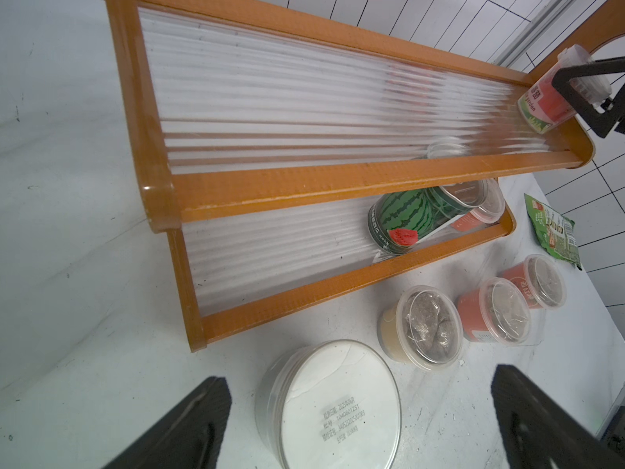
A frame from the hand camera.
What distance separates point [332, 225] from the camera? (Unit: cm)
32.4
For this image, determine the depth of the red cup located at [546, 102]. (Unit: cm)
25.3
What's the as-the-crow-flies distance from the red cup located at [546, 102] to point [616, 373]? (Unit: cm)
52.0
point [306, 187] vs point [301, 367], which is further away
point [301, 367]
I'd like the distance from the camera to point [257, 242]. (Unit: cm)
28.6
